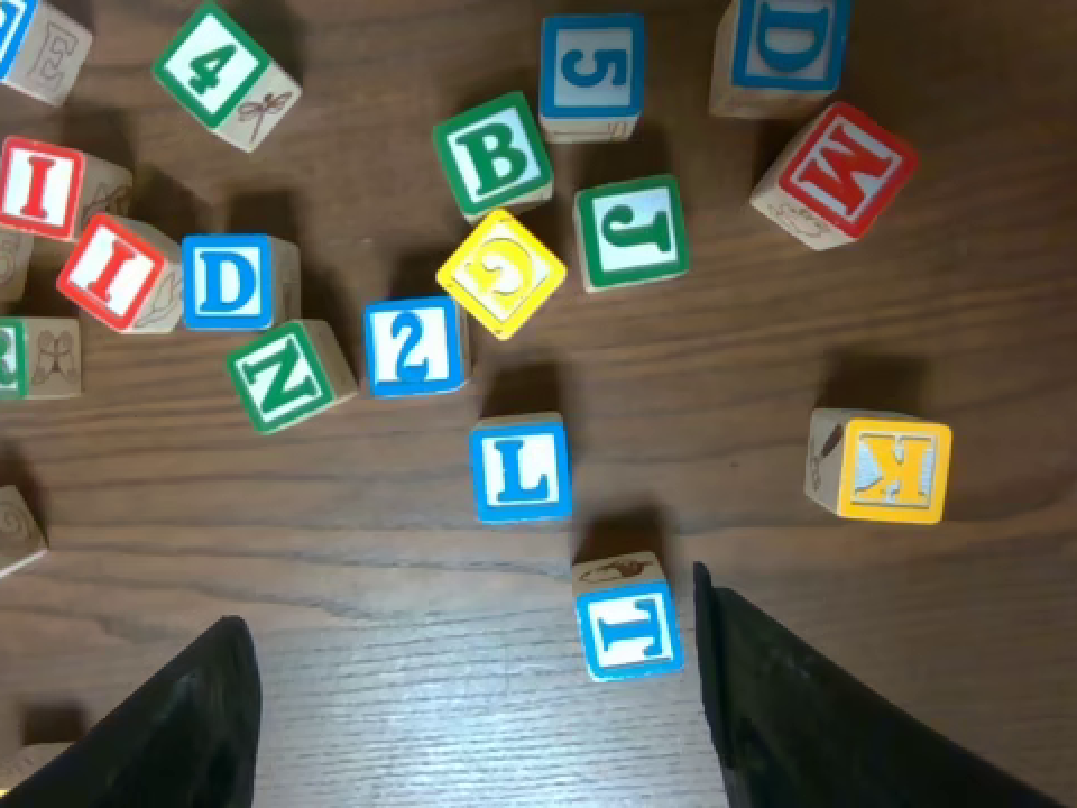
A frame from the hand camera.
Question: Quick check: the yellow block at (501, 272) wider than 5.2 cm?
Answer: No

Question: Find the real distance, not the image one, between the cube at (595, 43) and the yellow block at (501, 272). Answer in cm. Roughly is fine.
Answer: About 7 cm

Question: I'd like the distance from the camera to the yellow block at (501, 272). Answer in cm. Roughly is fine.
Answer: About 22 cm

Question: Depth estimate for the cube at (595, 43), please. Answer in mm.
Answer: About 214 mm

